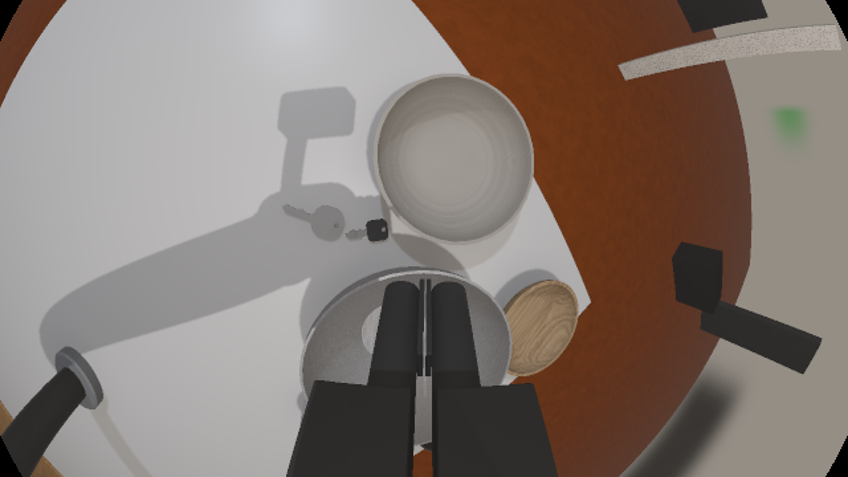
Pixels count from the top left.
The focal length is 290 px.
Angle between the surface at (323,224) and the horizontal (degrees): 0 deg
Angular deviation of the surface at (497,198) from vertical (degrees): 44 deg
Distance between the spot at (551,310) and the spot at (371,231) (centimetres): 22.8 cm
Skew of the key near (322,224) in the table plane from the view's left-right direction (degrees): 22 deg
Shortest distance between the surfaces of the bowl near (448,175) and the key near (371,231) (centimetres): 2.2 cm
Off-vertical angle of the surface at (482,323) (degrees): 28 deg
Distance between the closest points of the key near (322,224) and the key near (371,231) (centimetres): 0.4 cm
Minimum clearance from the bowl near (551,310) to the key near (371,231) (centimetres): 13.2 cm
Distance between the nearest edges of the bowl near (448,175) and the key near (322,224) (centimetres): 4.3 cm
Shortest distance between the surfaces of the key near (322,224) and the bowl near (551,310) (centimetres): 16.9 cm
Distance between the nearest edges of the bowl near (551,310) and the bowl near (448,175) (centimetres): 7.3 cm
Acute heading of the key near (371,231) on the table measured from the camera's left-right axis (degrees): 6 deg
